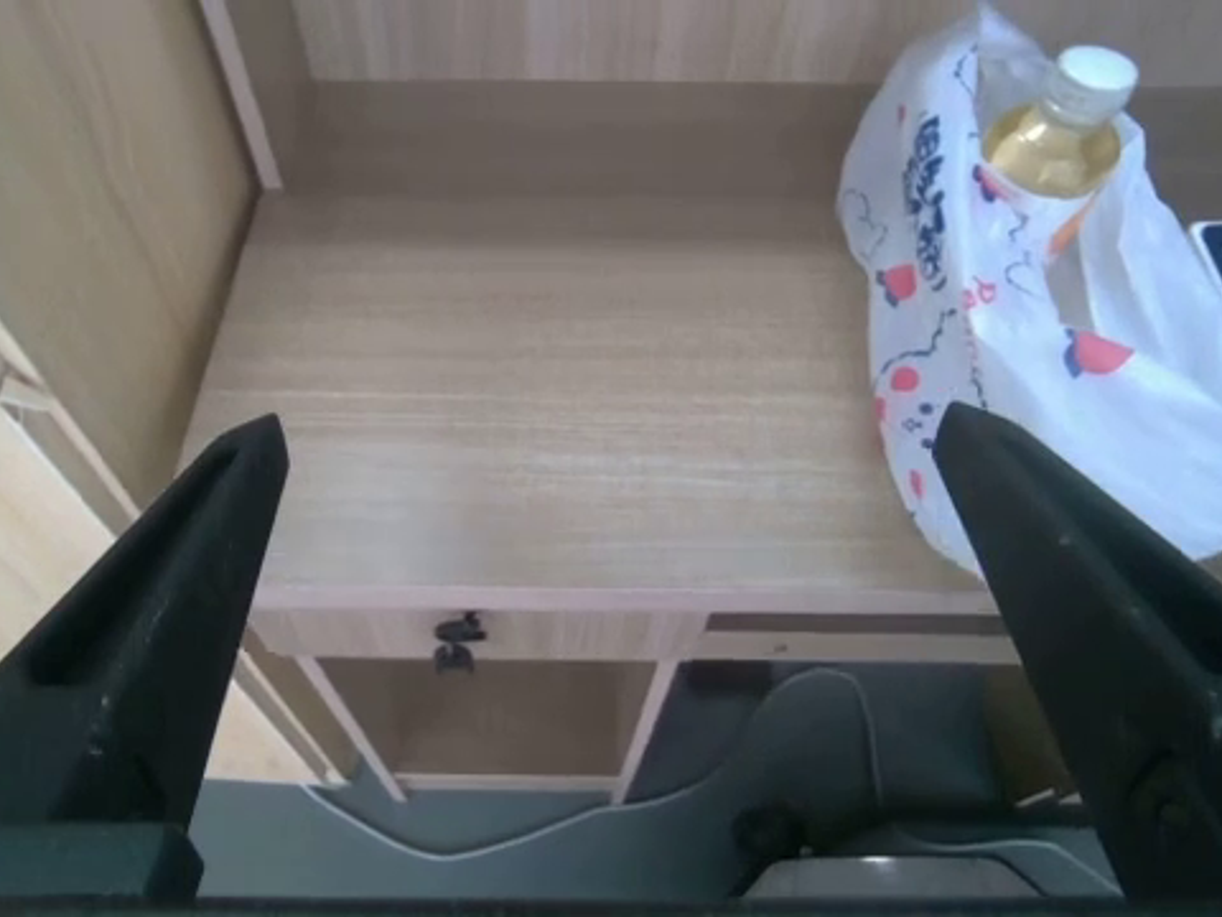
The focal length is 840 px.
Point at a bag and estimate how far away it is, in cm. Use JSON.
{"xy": [1121, 378], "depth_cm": 30.5}
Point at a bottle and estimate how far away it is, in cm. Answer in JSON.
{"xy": [1052, 143], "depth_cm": 38.5}
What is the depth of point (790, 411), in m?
0.453
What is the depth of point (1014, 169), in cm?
39.5
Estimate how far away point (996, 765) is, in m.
0.958
